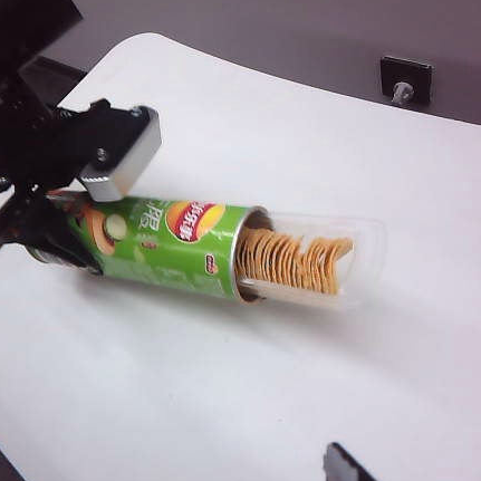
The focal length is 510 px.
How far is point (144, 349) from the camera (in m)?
0.42
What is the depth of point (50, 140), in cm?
35.2
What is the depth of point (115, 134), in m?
0.34
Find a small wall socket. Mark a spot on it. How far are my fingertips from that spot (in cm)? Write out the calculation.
Where the fingertips would meet: at (127, 449), depth ≈ 9.6 cm
Small wall socket: at (403, 79), depth ≈ 89.6 cm
Ahead = object depth - fingertip depth = 89.6 - 9.6 = 80.0 cm
Right of the fingertips ≈ 41.0 cm
Down from the fingertips ≈ -33.9 cm
Distance = sqrt(ahead^2 + right^2 + down^2) = sqrt(80.0^2 + 41.0^2 + (-33.9)^2) = 96.1 cm
